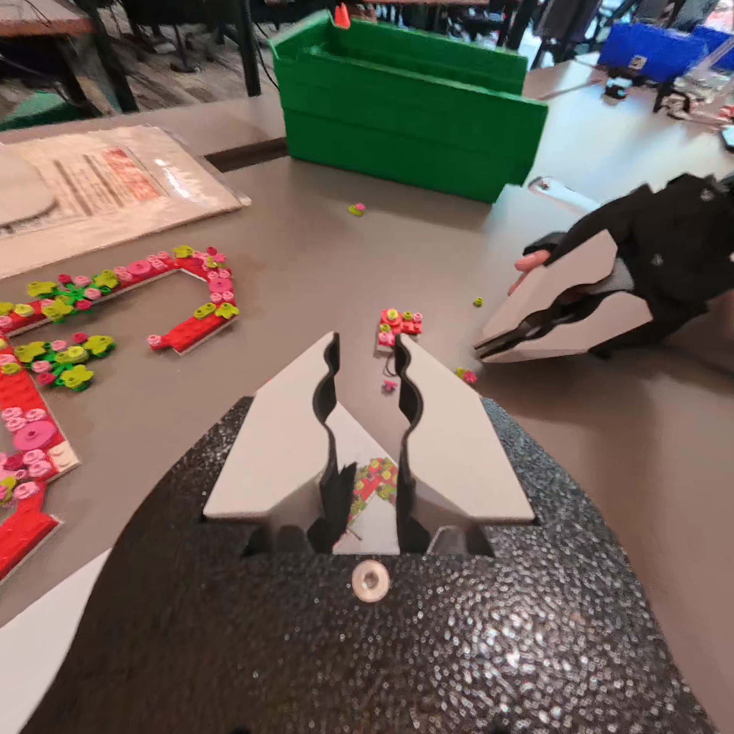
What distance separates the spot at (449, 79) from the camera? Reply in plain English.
The spot at (449, 79) has a depth from the camera of 434 millimeters.
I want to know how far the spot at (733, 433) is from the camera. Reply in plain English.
The spot at (733, 433) sits 230 millimeters from the camera.
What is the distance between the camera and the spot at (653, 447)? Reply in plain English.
Looking through the camera, the spot at (653, 447) is about 215 millimeters away.
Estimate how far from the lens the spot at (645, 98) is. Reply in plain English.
The camera sees the spot at (645, 98) at a depth of 952 millimeters.
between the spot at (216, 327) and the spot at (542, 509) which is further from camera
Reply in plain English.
Of the spot at (216, 327) and the spot at (542, 509), the one sitting further away is the spot at (216, 327).
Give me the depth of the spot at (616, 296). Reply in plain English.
The z-distance from the camera to the spot at (616, 296) is 191 millimeters.
